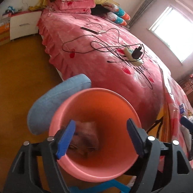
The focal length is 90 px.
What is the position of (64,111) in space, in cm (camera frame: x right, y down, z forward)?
(-5.9, 2.8, 15.8)

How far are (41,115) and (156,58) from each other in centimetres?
156.2

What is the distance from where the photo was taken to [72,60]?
0.45 m

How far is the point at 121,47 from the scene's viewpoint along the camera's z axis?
0.60 metres

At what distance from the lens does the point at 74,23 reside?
56.4cm

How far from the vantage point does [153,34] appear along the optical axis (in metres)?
1.81

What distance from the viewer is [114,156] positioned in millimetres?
226

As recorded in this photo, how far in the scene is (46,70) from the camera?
2.555ft

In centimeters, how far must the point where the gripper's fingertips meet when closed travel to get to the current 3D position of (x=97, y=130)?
22.9

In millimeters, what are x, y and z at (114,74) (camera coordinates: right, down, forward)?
(71, -86, 352)

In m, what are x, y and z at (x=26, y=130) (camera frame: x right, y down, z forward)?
(-0.507, 0.244, 0.474)

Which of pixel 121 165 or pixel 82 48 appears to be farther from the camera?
pixel 82 48

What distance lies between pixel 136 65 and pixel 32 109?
1.867 ft

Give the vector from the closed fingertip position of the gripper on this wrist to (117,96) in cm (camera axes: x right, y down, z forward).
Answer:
(5.0, -3.6, 10.5)

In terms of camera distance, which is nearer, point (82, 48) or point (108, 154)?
point (108, 154)

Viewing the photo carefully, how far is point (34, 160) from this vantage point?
53 mm

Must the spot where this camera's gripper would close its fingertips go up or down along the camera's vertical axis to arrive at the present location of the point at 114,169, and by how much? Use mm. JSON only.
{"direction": "down", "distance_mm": 132}

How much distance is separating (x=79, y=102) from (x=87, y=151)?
0.665 ft

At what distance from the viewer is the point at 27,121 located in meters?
0.16

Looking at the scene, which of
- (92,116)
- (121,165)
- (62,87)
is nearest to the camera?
(121,165)

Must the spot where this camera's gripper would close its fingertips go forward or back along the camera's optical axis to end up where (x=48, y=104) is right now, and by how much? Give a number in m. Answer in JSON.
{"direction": "forward", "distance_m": 0.060}

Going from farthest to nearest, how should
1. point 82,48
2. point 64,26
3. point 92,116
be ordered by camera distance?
point 64,26, point 82,48, point 92,116

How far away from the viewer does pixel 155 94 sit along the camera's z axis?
0.40 metres

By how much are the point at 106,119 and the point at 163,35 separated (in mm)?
3043

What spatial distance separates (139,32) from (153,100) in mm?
2852

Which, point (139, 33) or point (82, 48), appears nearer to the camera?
point (82, 48)

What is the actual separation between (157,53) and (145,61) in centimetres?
213.9
